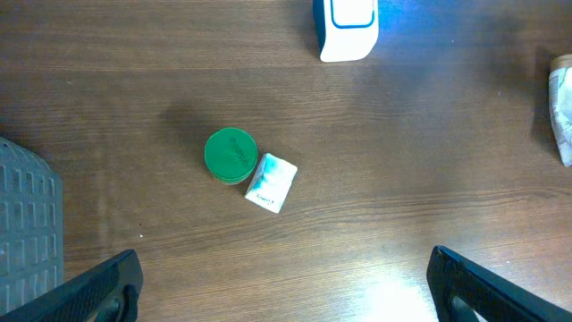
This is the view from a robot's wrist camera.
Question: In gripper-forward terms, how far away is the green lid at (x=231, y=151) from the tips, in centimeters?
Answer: 26.1 cm

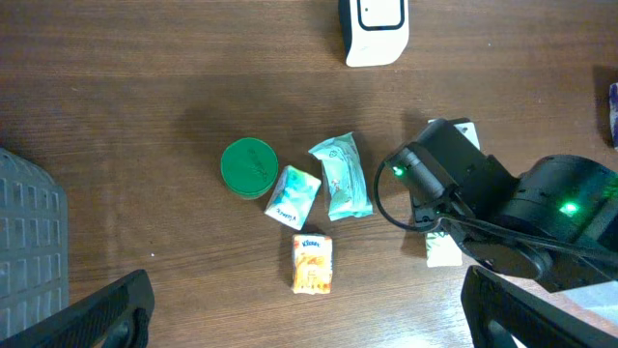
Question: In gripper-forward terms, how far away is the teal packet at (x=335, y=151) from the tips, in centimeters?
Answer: 32.6 cm

